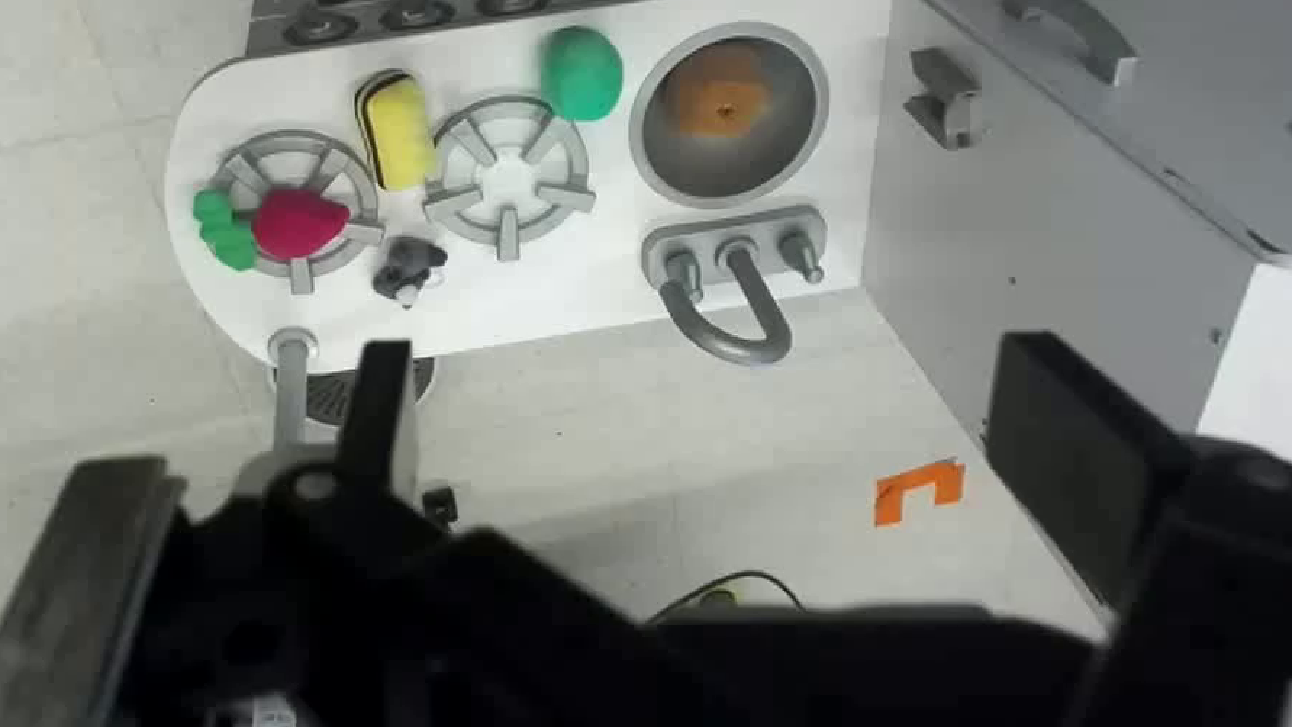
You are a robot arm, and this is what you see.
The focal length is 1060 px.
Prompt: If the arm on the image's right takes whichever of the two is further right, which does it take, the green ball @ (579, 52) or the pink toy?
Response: The green ball

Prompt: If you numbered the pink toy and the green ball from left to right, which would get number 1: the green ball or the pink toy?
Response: The pink toy

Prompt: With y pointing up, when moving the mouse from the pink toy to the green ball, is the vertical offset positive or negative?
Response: Positive

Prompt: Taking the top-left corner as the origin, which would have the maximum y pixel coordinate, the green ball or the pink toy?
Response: The pink toy

